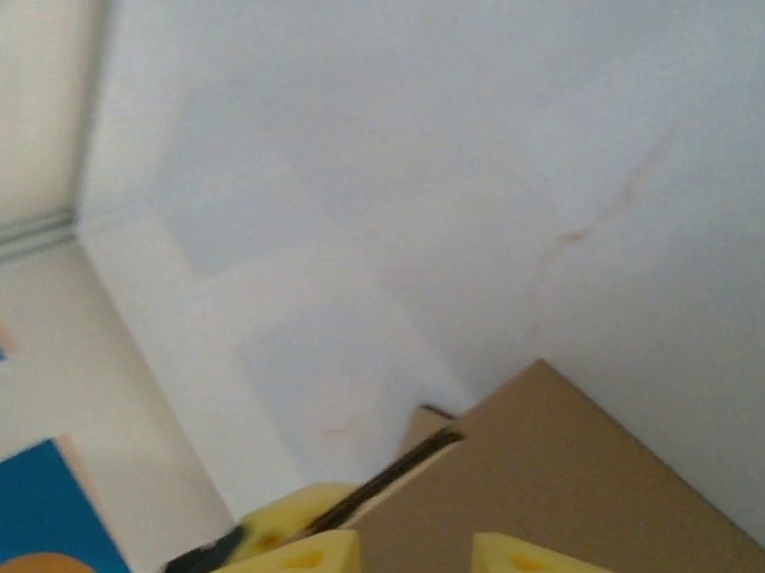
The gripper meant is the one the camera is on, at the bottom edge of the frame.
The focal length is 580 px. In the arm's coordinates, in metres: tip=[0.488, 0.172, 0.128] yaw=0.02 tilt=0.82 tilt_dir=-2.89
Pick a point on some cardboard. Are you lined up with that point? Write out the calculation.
Cardboard: at (546, 471)
Spot straight below the gripper: (710, 308)
Error right in the image ≈ -0.019 m
Error up in the image ≈ -0.053 m
Image right, in the arm's axes = (cos(yaw), sin(yaw)) = (cos(0.02), sin(0.02)) = (1.000, 0.020)
Image up, in the arm's axes = (-sin(yaw), cos(yaw)) = (-0.020, 1.000)
Move = error right · image right + error up · image up = -0.019 · (1.000, 0.020) + (-0.053) · (-0.020, 1.000) = (-0.018, -0.053) m
Target = tip + move = (0.488, 0.172) + (-0.018, -0.053) = (0.470, 0.119) m
Distance to move = √((-0.018)² + (-0.053)²) = 0.056 m
Lined up (within 0.02 m)? 0.056 ≥ 0.02, so no
